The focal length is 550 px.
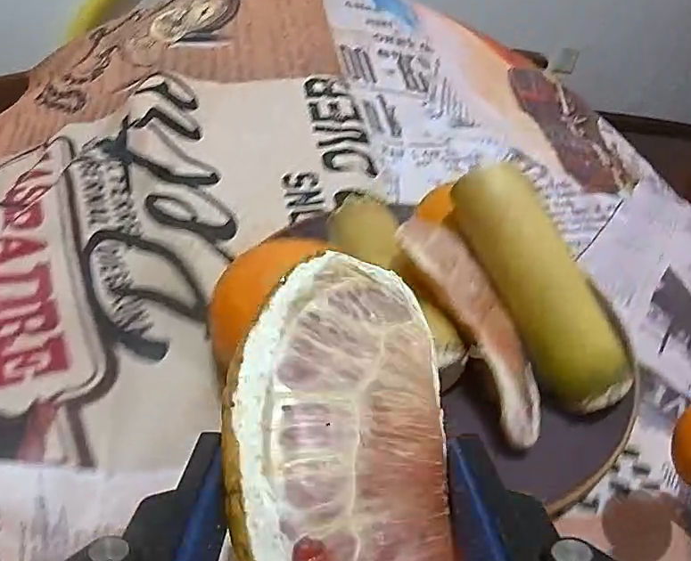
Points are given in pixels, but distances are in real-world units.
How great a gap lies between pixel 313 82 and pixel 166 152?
148 mm

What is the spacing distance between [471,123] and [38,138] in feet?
1.262

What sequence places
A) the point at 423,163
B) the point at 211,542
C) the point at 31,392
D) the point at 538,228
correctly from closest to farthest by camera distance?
the point at 211,542
the point at 31,392
the point at 538,228
the point at 423,163

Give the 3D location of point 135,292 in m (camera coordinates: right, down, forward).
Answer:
(-0.102, 0.005, 0.253)

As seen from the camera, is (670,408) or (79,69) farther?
(79,69)

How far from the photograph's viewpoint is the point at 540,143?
17.50 inches

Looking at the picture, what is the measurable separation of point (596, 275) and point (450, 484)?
0.240 meters

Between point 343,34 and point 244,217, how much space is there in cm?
28.2

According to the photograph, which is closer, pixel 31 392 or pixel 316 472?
pixel 316 472

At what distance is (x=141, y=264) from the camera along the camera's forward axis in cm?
27.4

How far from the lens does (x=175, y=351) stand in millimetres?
226

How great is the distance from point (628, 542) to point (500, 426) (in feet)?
0.248

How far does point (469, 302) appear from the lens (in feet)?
0.718

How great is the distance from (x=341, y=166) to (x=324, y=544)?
0.302 metres

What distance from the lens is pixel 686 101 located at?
1.884 meters

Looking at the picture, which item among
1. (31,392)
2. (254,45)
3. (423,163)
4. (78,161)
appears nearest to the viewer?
(31,392)

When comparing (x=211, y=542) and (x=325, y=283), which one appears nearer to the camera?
(x=211, y=542)

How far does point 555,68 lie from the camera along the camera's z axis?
64.90 inches

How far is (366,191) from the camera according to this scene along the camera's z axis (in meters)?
0.356

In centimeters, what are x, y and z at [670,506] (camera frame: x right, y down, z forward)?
(14.2, 9.6, 19.4)

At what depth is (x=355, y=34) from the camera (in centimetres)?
51.4

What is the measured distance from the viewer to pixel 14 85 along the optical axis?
0.659 metres

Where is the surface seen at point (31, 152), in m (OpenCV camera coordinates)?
(-0.262, -0.110, 0.398)
